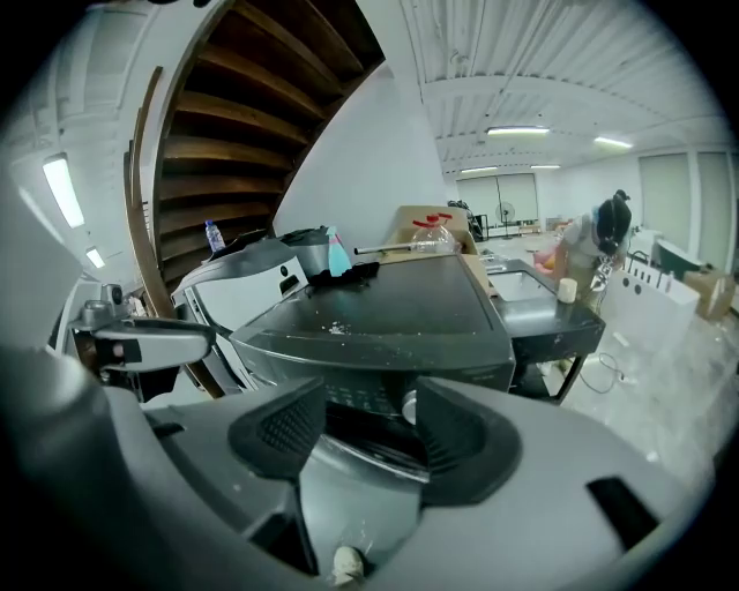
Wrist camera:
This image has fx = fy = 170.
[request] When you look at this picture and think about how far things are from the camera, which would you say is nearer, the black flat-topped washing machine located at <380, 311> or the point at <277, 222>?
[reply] The black flat-topped washing machine located at <380, 311>, by the look of it.
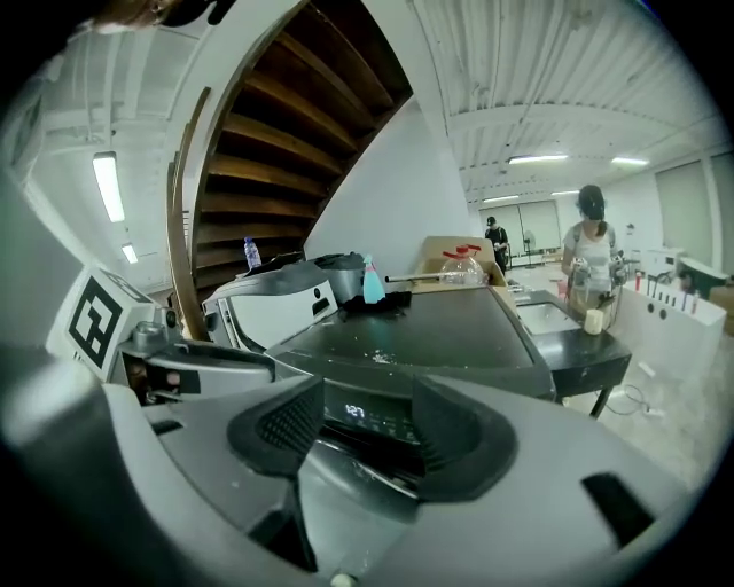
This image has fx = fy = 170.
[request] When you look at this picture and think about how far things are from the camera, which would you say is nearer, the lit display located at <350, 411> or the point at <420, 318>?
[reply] The lit display located at <350, 411>, by the look of it.
